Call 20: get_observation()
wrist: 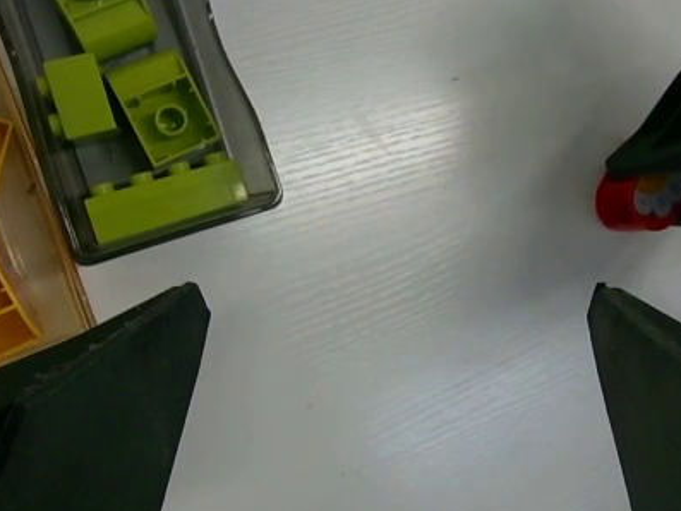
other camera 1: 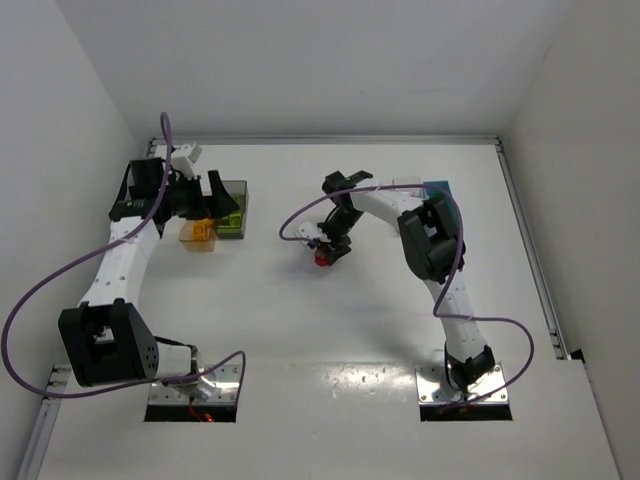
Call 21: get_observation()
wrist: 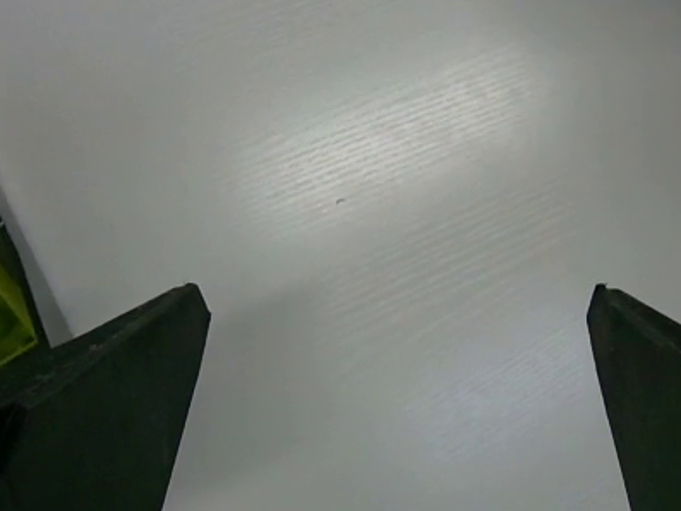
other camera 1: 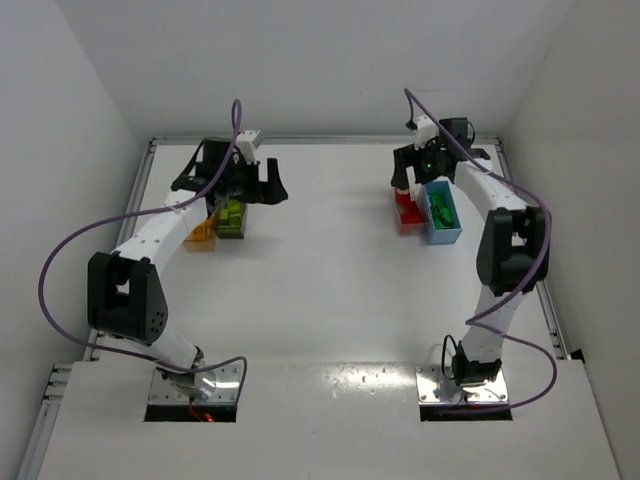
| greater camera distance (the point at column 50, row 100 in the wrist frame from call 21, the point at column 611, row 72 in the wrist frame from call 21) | the point at column 611, row 72 in the wrist frame from call 21 |
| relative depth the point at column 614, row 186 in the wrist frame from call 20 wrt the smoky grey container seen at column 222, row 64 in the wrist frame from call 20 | 9.2 cm |
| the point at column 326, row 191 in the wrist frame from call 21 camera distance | 32.6 cm |
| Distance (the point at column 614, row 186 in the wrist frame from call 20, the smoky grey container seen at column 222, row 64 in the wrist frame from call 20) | 23.5 cm |
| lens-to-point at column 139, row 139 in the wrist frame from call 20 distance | 31.1 cm |
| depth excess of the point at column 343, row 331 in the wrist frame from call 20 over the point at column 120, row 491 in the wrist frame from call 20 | 23.4 cm |
